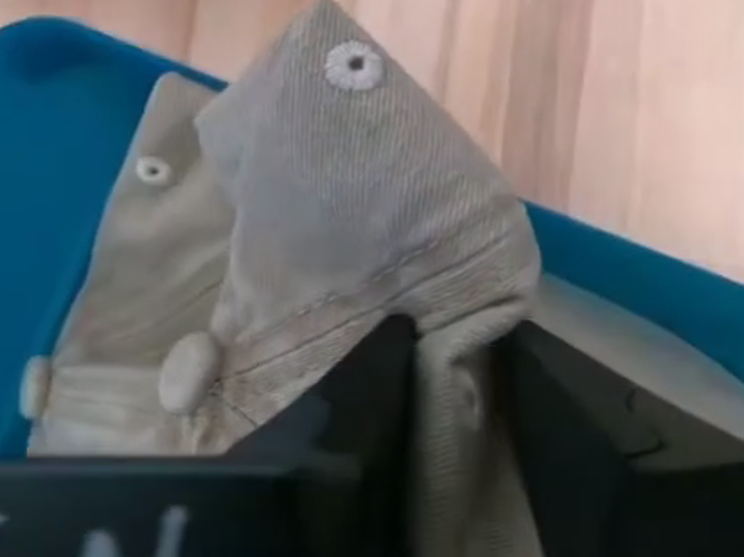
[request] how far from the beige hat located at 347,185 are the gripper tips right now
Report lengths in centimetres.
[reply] 3.7
